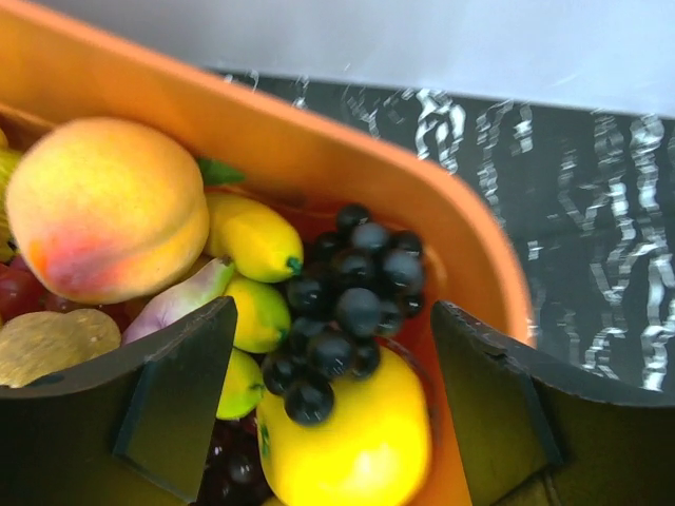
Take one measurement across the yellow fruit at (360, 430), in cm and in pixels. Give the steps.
Real size ≈ 7.1 cm
Edges: (260, 443), (428, 422)
Size in the image = √((428 − 260)² + (443 − 422)²) = 169 px
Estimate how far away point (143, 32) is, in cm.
26.6
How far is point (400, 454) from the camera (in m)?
0.16
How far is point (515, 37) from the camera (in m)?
0.27
